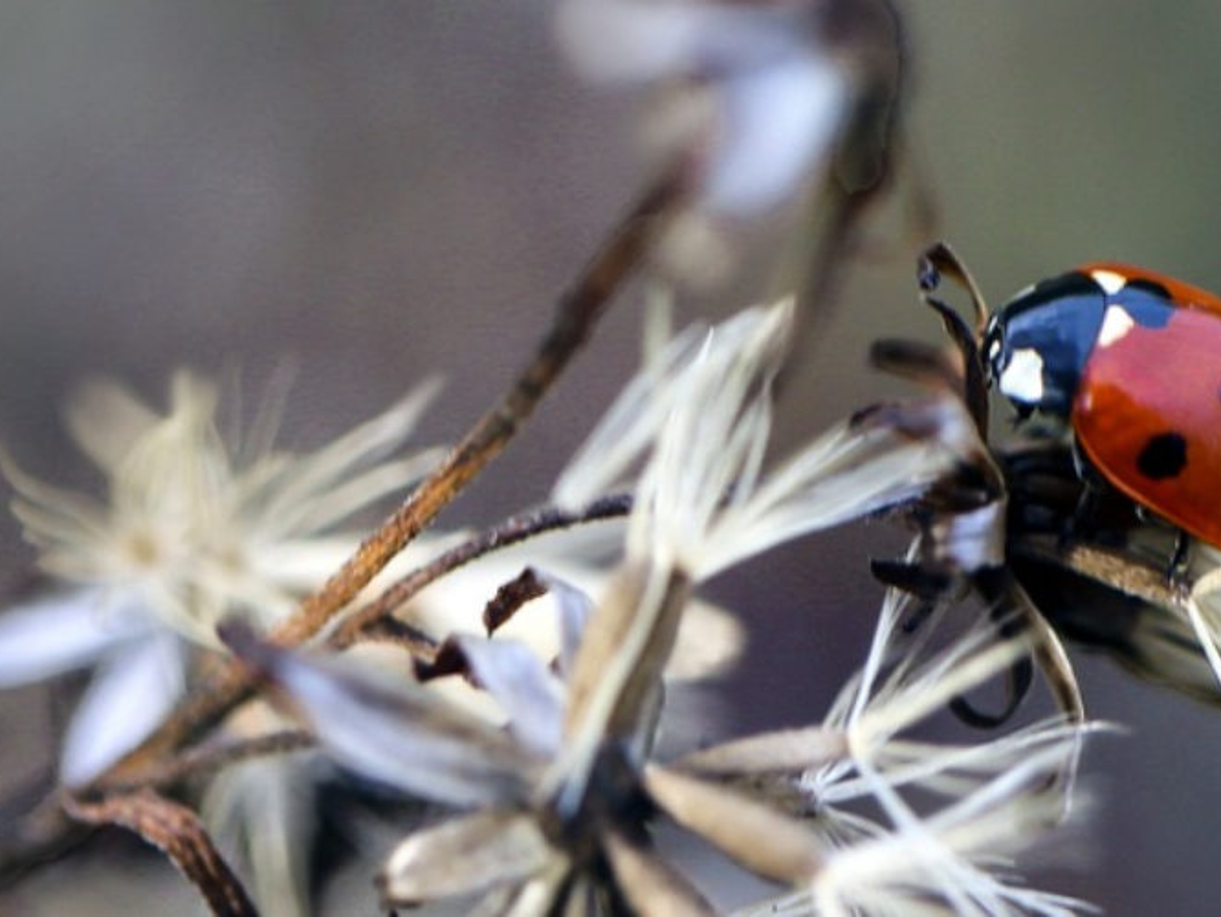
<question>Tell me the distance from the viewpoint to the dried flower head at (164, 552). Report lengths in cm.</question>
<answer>6.6cm</answer>
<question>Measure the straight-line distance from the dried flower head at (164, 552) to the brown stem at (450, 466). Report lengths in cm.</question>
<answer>1.4cm</answer>
